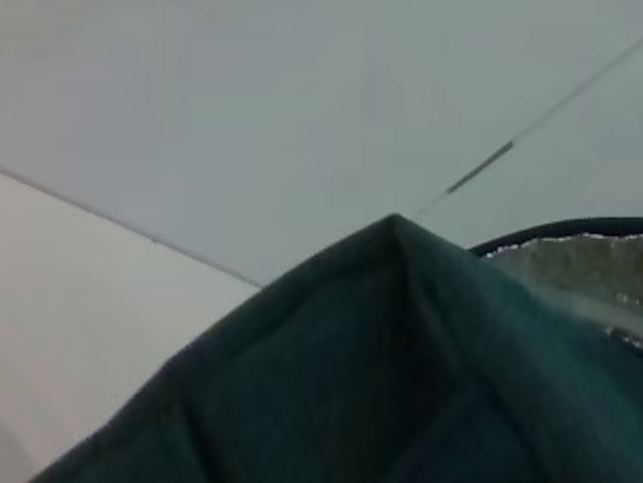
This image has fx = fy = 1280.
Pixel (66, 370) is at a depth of 450 mm.
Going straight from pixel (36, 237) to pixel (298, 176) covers 142 mm.
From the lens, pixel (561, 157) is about 706 mm away.
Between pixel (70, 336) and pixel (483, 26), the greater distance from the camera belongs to pixel (483, 26).
